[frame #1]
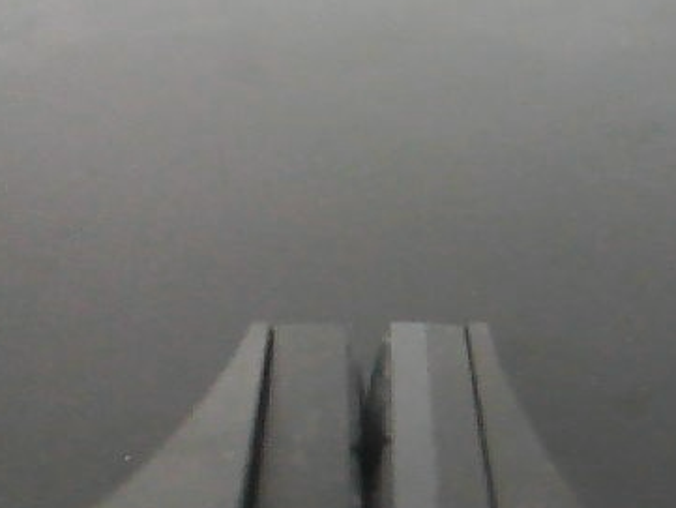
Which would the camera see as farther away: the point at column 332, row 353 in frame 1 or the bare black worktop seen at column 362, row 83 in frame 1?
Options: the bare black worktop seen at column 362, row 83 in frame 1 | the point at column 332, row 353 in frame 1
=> the bare black worktop seen at column 362, row 83 in frame 1
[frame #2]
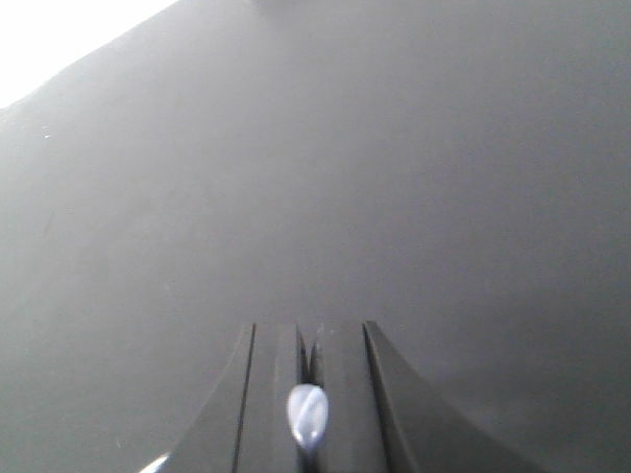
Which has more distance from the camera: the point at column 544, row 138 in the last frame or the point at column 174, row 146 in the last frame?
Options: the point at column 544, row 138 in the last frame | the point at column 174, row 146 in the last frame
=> the point at column 174, row 146 in the last frame
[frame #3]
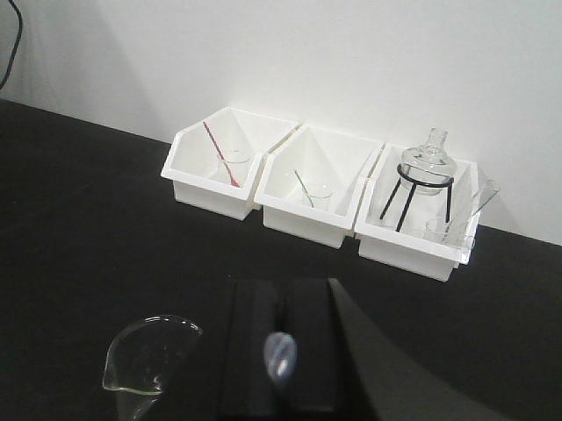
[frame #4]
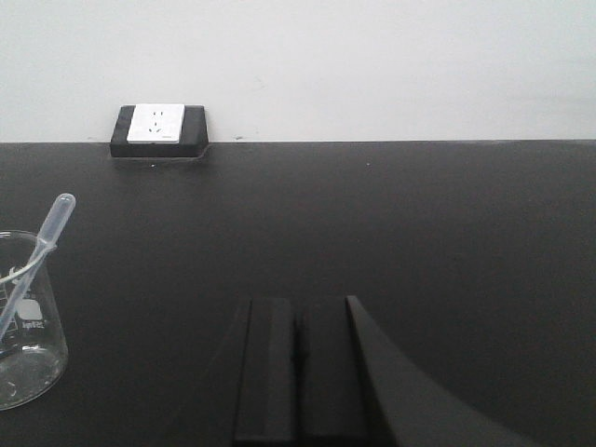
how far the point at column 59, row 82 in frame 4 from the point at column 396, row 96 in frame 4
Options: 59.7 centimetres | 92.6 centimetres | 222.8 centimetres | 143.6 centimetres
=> 59.7 centimetres
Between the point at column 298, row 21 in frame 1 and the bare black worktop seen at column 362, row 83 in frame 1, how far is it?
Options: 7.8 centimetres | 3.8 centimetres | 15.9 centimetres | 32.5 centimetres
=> 7.8 centimetres
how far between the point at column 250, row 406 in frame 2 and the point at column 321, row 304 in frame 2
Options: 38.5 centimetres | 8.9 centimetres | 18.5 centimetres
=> 18.5 centimetres
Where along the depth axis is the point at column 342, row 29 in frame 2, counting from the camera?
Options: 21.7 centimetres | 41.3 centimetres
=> 41.3 centimetres
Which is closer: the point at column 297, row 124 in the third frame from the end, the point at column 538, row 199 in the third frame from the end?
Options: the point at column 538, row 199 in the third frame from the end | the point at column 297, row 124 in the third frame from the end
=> the point at column 538, row 199 in the third frame from the end
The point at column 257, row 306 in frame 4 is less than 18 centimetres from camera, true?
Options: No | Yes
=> Yes
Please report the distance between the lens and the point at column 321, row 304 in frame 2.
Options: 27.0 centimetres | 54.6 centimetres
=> 27.0 centimetres
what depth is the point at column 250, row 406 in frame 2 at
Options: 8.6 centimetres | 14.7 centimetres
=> 8.6 centimetres
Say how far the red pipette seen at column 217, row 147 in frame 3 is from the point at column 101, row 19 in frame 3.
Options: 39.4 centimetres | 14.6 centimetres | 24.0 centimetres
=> 39.4 centimetres
